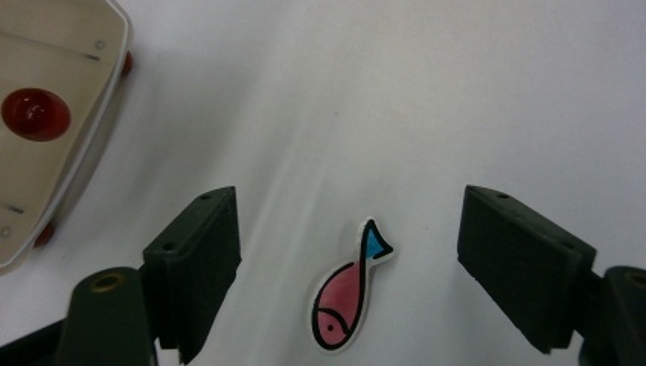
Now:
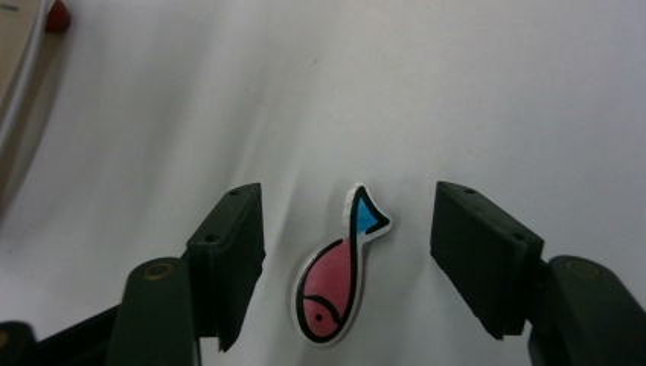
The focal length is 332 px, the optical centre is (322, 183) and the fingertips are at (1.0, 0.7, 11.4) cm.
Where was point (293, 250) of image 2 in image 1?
[310, 270]
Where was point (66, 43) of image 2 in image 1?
[127, 84]
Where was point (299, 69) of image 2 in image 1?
[322, 119]
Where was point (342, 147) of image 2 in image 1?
[356, 186]
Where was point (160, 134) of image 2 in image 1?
[201, 165]
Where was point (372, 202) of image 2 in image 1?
[380, 233]
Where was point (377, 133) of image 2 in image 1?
[386, 176]
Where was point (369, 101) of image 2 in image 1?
[380, 149]
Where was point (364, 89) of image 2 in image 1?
[377, 139]
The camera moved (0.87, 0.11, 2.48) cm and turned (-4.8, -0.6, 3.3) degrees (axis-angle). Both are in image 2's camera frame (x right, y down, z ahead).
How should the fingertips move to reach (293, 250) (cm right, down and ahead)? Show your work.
Same point in image 1: (310, 270)
Lens distortion: small
Without the rotation = (310, 270) rotated by (4.8, 0.6, -3.3) degrees = (318, 241)
Parallax in x = 318 - 293 = 25 px
Pixels from centre = 318 - 322 = -4 px
Depth = (focal length * move right - pixels from centre * move ahead) / parallax = (332 * 0.87 - (-4) * 2.48) / 25 = (288.84 - (-9.92)) / 25 = 298.76 / 25 = 12.0 cm
Right of the camera = (x - centre x) * depth / focal length = (293 - 322) * 12.0 / 332 = -1.0 cm
Down from the camera = (y - centre y) * depth / focal length = (250 - 183) * 12.0 / 332 = 2.4 cm
Offset = (right, down, depth) - fingertips = (-1.0, 2.4, 12.0) - (1.0, 0.7, 11.4) = (-2.0, 1.7, 0.6) cm
Is that point where the fingertips would close? no
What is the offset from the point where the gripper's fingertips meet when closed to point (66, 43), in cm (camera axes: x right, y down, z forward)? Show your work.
Same point in image 1: (127, 84)
Lens distortion: small
Without the rotation = (127, 84) rotated by (4.8, 0.6, -3.3) degrees = (120, 65)
Parallax in x = 120 - 66 = 54 px
Pixels from centre = 120 - 322 = -202 px
Depth = (focal length * move right - pixels from centre * move ahead) / parallax = (332 * 0.87 - (-202) * 2.48) / 54 = (288.84 - (-500.96)) / 54 = 789.8 / 54 = 14.6 cm
Right of the camera = (x - centre x) * depth / focal length = (66 - 322) * 14.6 / 332 = -11.3 cm
Down from the camera = (y - centre y) * depth / focal length = (43 - 183) * 14.6 / 332 = -6.2 cm
Offset = (right, down, depth) - fingertips = (-11.3, -6.2, 14.6) - (1.0, 0.7, 11.4) = (-12.3, -6.9, 3.2) cm
Is that point where the fingertips would close? no
